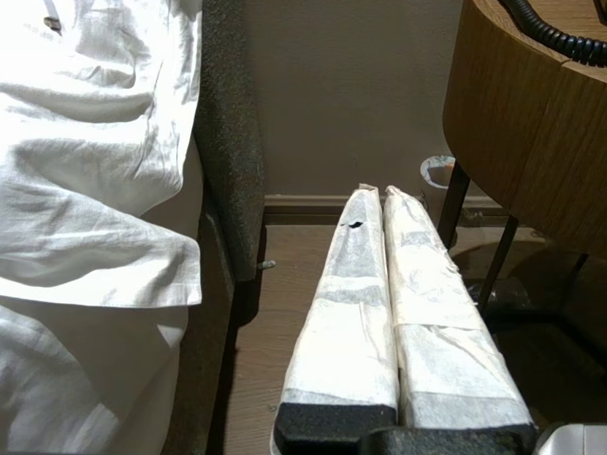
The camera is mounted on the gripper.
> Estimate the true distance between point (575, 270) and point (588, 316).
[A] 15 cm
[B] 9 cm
B
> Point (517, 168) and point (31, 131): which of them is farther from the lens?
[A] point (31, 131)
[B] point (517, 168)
B
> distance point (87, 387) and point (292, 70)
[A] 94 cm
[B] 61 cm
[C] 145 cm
B
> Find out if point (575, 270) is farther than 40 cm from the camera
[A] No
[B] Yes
B
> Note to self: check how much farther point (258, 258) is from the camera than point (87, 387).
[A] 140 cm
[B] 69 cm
B
